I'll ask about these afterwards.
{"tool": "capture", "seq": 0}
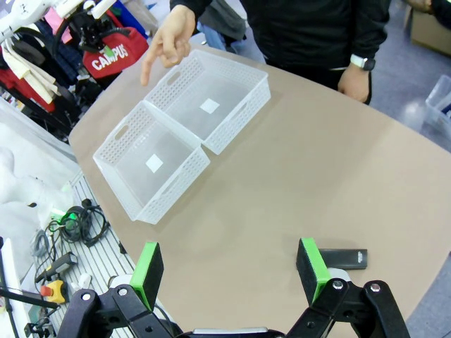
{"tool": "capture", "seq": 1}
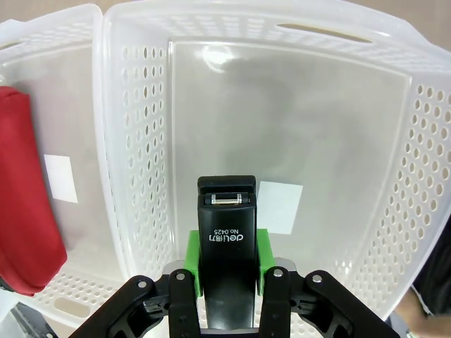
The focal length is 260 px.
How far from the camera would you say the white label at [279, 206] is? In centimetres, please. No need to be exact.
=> 21
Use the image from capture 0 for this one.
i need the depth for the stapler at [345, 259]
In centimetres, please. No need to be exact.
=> 35
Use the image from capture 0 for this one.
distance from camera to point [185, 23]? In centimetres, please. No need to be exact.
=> 46
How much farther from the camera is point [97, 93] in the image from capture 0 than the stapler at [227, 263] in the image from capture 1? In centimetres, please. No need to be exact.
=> 282
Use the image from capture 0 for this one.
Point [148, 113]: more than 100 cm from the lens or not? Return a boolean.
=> false
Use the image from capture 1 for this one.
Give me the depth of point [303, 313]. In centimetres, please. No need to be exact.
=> 10
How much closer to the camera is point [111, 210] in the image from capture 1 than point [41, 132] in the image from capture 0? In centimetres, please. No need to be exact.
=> 174
